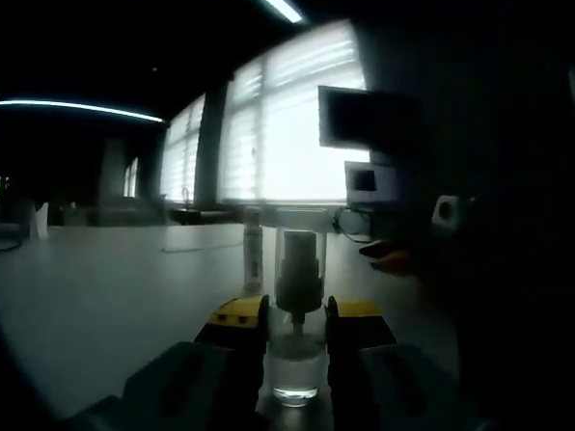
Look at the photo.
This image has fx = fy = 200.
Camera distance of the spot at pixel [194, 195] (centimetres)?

266.3 centimetres.

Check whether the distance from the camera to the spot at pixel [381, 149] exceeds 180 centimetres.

No.

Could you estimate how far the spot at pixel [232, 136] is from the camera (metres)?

2.219 metres.

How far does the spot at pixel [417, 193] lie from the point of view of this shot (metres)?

0.935 metres.

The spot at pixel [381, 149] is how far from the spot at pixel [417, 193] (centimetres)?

30.1 centimetres.

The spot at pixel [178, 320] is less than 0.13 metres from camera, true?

No.

